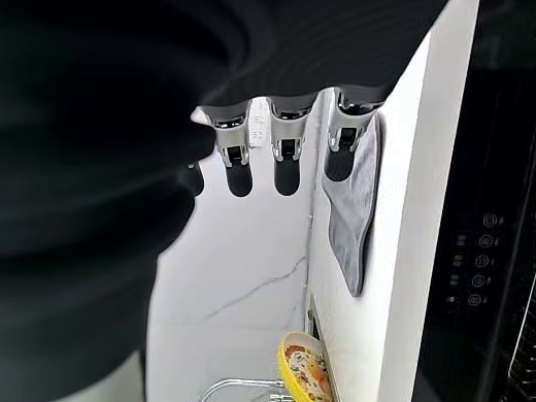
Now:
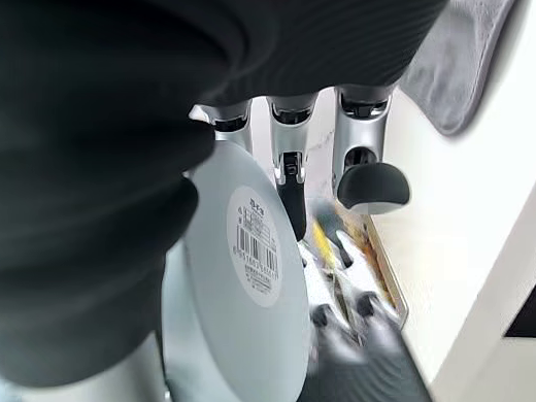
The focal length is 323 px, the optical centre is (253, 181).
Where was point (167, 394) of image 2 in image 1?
out of view
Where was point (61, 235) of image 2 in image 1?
on the gripper
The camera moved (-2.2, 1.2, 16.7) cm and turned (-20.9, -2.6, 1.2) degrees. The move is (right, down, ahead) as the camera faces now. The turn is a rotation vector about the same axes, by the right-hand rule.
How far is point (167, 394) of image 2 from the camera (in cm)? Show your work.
Same point in image 1: out of view, so can't triangulate
Depth by eye ≈ 8.5 cm
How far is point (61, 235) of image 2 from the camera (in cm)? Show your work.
Same point in image 1: it moves with the camera, so can't triangulate
Depth by eye ≈ 5.3 cm
